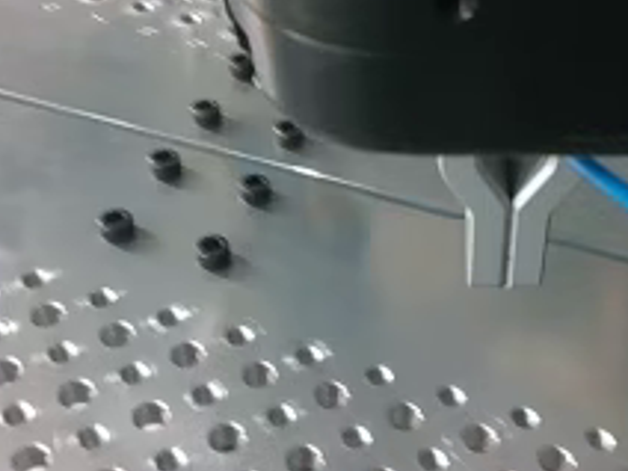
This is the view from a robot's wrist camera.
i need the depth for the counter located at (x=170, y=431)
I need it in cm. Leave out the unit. 23.0
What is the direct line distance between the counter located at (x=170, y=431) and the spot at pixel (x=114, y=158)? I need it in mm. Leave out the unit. 108
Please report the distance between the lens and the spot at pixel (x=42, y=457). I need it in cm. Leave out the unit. 22.5
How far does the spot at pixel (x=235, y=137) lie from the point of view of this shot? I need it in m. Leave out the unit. 0.313
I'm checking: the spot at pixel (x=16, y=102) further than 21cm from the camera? yes
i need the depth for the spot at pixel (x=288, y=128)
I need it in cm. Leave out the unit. 31.4
